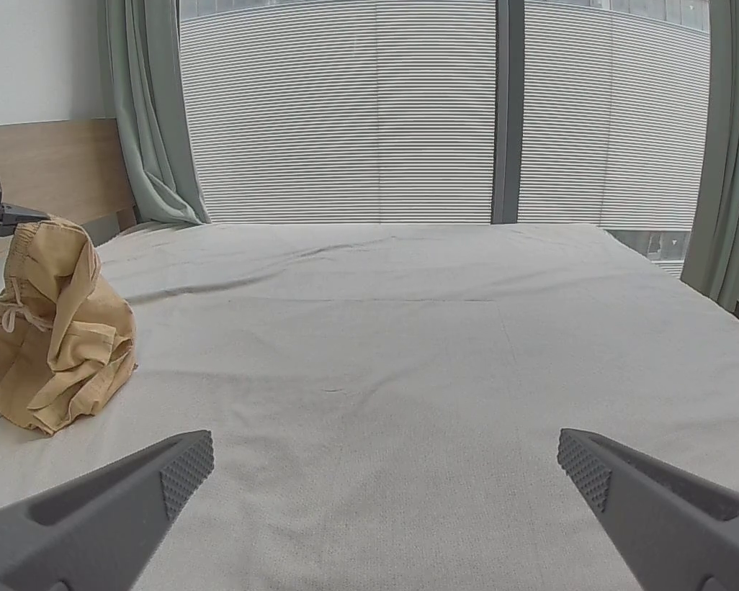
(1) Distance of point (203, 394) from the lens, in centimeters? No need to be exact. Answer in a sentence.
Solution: Seen from the camera, point (203, 394) lies at a depth of 54 centimeters.
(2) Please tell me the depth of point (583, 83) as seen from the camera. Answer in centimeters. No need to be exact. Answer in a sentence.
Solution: The distance between the camera and point (583, 83) comes out to 118 centimeters.
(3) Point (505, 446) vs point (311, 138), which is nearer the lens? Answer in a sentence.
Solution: Of point (505, 446) and point (311, 138), the shallower in depth is point (505, 446).
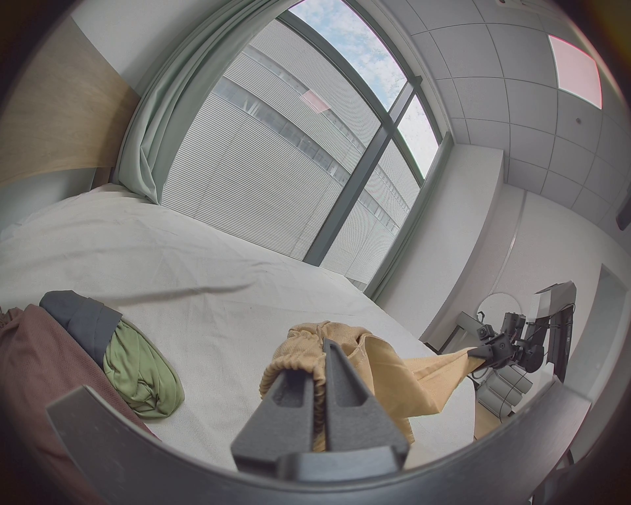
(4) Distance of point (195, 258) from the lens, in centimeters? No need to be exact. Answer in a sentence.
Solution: Seen from the camera, point (195, 258) lies at a depth of 53 centimeters.
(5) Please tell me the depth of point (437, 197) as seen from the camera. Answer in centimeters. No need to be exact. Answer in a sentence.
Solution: The distance between the camera and point (437, 197) comes out to 191 centimeters.
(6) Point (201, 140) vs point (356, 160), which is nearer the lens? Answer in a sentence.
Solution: Of point (201, 140) and point (356, 160), the shallower in depth is point (201, 140).
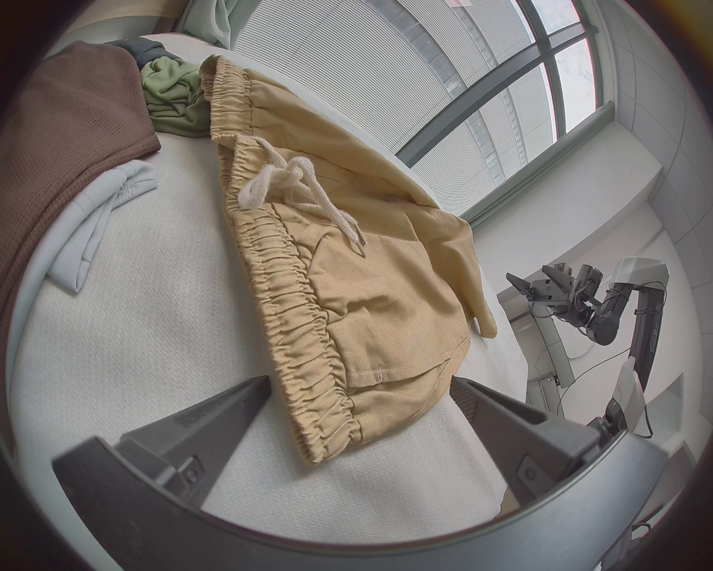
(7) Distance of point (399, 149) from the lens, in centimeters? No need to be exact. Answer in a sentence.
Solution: Seen from the camera, point (399, 149) lies at a depth of 121 centimeters.
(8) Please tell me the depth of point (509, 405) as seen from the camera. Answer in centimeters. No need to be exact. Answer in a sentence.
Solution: The distance between the camera and point (509, 405) comes out to 5 centimeters.
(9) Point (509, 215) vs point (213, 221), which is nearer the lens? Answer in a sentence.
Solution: Of point (509, 215) and point (213, 221), the shallower in depth is point (213, 221).
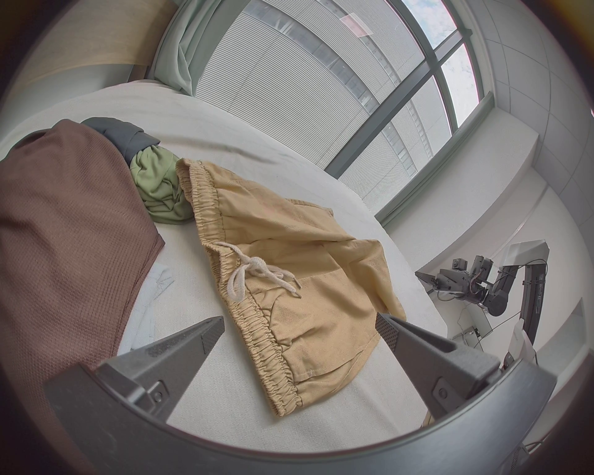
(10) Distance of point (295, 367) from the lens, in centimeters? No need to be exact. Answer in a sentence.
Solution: Seen from the camera, point (295, 367) lies at a depth of 13 centimeters.
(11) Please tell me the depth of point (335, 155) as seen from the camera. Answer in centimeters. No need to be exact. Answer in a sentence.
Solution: The distance between the camera and point (335, 155) comes out to 137 centimeters.
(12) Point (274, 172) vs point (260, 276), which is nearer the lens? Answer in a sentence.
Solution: Of point (274, 172) and point (260, 276), the shallower in depth is point (260, 276).
